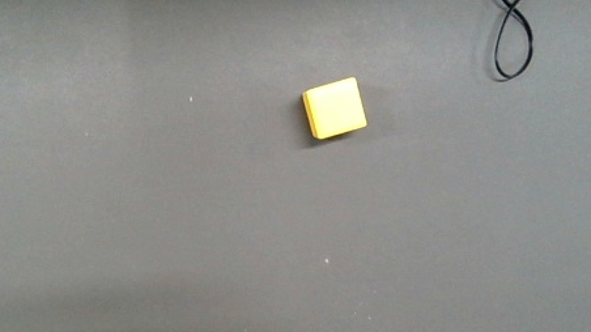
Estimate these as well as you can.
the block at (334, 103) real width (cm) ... 5.5
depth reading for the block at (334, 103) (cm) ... 49.8
